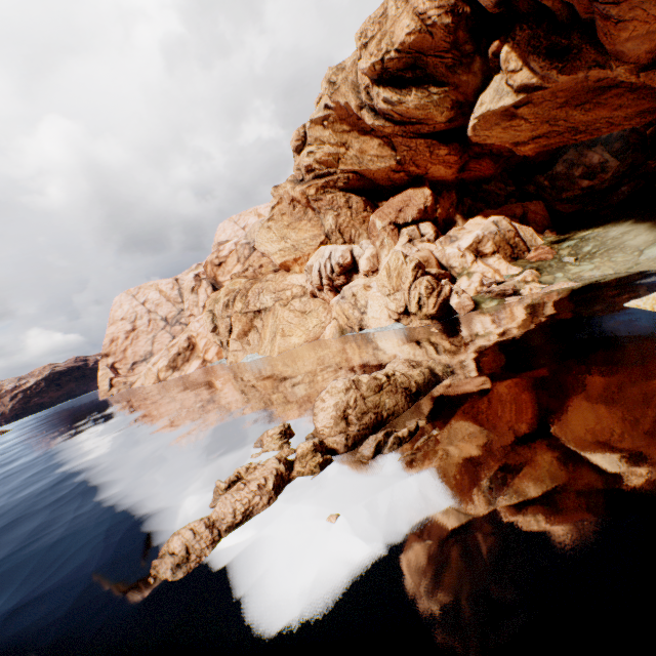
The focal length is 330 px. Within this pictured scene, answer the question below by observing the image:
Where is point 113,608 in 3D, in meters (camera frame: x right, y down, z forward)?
(-6.76, 8.82, 10.32)

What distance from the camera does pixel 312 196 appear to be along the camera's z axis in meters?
54.0

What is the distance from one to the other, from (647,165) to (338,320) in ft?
147

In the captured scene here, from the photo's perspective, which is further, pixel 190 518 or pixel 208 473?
pixel 208 473

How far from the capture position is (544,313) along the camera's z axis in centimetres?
2423

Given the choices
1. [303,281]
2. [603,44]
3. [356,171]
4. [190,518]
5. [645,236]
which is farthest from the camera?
[303,281]

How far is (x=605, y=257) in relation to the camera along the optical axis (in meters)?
31.1

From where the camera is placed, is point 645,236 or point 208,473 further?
point 645,236

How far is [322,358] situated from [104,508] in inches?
904

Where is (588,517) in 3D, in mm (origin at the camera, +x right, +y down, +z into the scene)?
(6201, 4495, 7797)

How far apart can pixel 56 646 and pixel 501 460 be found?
47.7 ft

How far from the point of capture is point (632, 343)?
15156 mm

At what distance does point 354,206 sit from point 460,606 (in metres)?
51.7

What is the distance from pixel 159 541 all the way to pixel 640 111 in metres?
44.4

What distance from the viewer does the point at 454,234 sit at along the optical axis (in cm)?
4169

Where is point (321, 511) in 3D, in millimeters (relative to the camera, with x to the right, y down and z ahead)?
(-230, 6363, 11344)

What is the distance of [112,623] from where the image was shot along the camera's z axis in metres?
9.73

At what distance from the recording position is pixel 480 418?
1355 cm

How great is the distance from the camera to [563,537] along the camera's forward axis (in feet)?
24.7

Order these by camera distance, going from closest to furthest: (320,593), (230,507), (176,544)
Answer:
(320,593), (176,544), (230,507)

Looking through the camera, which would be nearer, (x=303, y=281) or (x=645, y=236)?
(x=645, y=236)

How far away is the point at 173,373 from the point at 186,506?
64.0m

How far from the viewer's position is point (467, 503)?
9.45 meters
